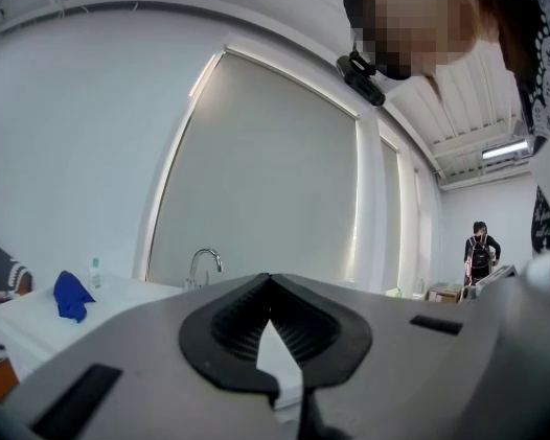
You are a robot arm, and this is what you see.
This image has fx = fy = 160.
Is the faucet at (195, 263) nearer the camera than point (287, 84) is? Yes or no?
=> yes
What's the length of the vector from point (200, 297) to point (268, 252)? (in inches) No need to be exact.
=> ~37 inches
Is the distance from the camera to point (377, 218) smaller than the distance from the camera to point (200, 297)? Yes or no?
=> no
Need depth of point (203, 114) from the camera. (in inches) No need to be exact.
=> ~32 inches
